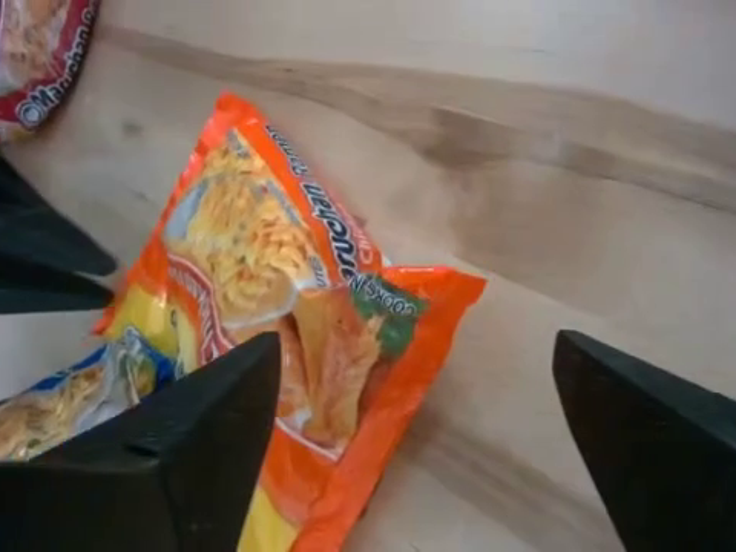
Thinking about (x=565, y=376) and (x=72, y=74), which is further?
(x=72, y=74)

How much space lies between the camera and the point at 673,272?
0.126 meters

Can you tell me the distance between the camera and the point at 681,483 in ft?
0.223

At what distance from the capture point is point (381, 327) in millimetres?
125

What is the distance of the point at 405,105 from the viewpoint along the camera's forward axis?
0.175m

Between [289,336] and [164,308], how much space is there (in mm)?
67

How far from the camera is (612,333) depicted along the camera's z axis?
5.16 inches

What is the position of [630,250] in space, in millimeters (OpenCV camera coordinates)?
(71, -7, 132)

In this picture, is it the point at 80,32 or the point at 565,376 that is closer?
the point at 565,376

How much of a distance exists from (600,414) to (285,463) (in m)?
0.087

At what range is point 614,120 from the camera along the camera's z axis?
139mm

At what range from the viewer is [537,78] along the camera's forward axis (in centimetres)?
15.2

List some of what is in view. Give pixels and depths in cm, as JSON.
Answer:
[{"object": "orange packet", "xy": [278, 307], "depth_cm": 14.5}]

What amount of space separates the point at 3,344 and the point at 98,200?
0.106 metres

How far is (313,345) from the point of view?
0.445ft

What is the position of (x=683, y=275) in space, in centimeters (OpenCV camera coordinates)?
(8.0, 0.0, 12.5)

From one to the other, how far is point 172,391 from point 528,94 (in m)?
0.132

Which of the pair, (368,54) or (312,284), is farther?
(368,54)
